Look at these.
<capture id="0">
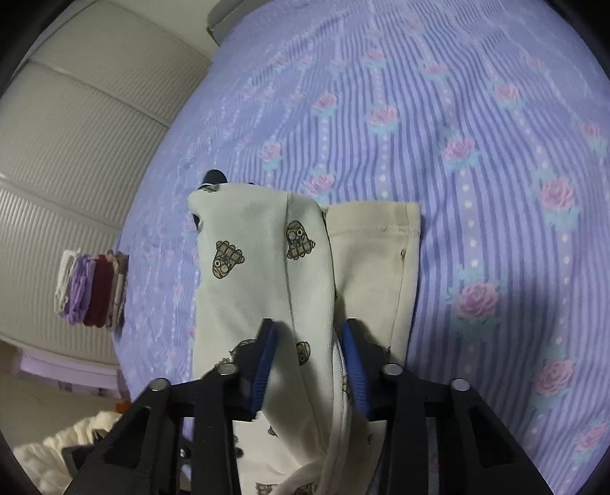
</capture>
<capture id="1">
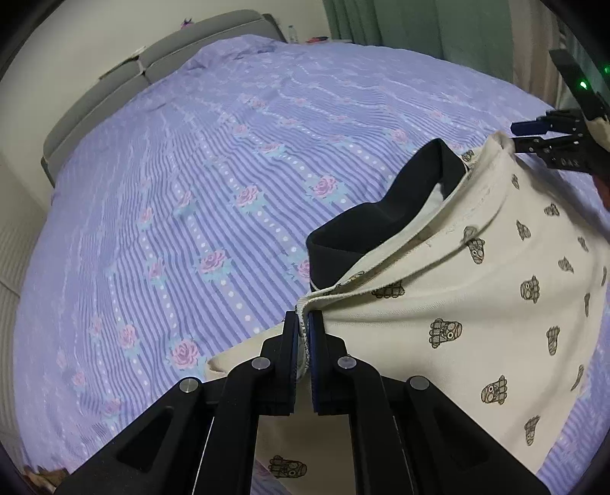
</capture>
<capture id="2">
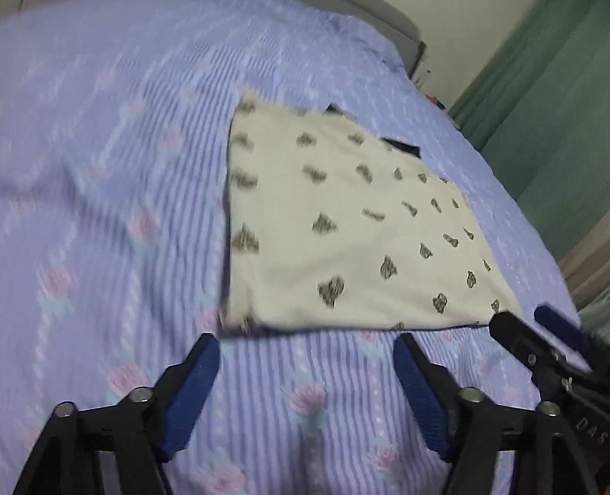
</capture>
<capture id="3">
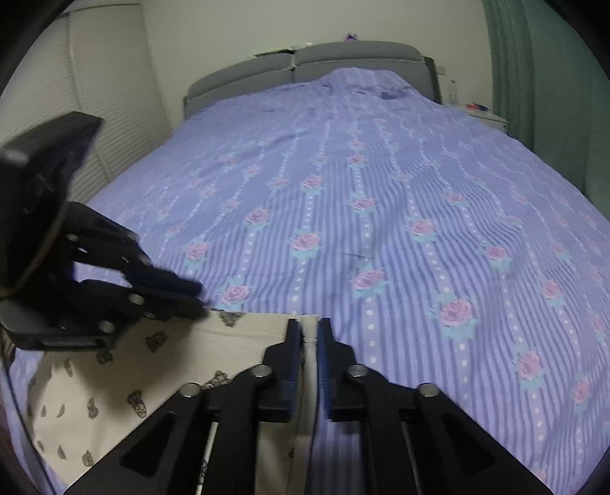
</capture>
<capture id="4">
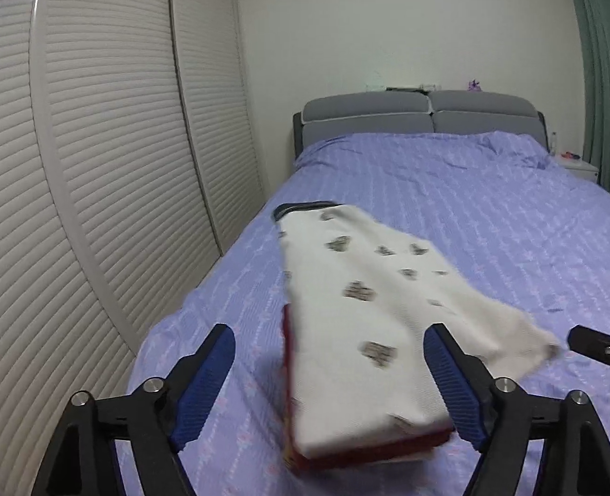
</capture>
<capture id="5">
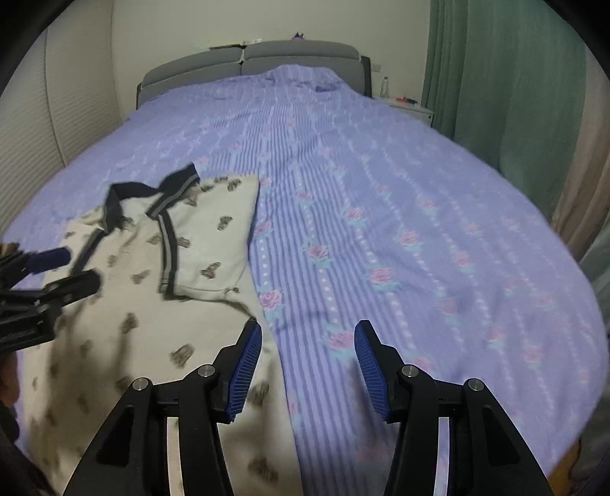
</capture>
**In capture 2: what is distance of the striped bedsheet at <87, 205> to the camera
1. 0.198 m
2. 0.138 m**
2.

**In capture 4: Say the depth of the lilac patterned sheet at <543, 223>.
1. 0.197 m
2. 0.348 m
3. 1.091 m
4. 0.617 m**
4.

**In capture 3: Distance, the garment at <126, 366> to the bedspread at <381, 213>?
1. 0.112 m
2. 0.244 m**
2.

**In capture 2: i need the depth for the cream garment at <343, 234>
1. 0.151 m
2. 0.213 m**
2.

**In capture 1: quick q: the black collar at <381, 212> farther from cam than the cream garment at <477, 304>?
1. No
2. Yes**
2.

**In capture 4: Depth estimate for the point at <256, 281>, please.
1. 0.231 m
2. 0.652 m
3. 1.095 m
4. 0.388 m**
2.

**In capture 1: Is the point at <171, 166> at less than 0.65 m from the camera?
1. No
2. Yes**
2.

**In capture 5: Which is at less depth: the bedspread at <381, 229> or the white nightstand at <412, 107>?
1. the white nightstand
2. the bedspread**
2.

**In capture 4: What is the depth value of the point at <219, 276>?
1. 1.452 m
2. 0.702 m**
2.

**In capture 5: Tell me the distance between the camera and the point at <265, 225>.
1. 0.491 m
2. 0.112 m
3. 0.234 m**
3.

